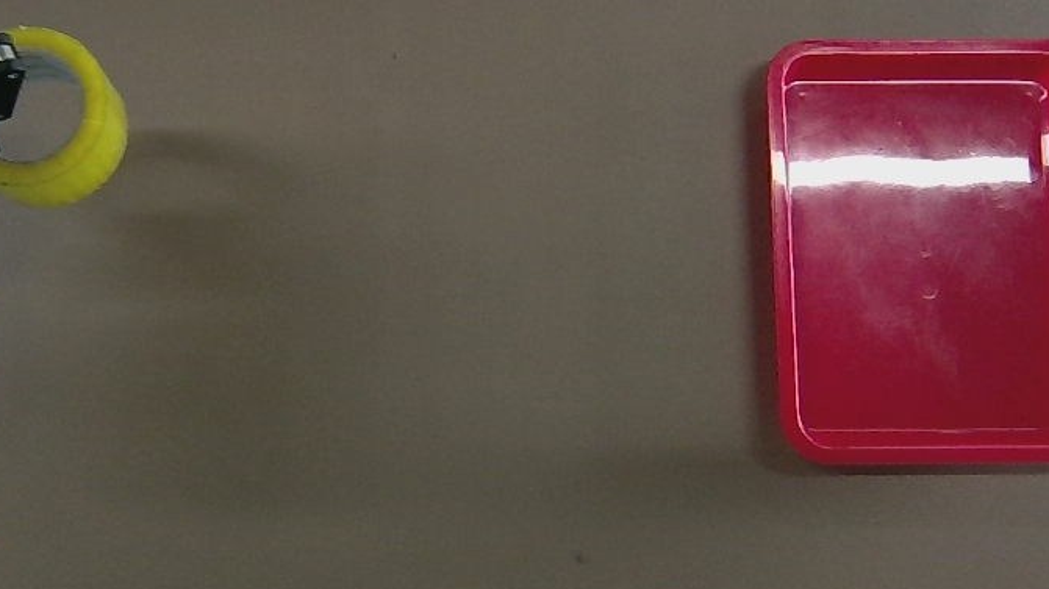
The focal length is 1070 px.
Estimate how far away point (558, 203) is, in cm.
86.6
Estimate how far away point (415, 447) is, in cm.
84.4
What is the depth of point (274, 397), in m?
0.849
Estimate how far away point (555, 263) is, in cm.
85.8
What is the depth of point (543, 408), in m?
0.845
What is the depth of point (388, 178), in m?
0.869
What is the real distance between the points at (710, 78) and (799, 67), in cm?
6.8
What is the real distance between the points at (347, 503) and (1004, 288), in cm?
54.7
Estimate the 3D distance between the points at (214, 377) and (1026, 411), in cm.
64.1
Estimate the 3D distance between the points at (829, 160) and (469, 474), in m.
0.386
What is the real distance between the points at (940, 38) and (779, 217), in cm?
21.1
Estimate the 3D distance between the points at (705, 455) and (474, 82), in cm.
35.2
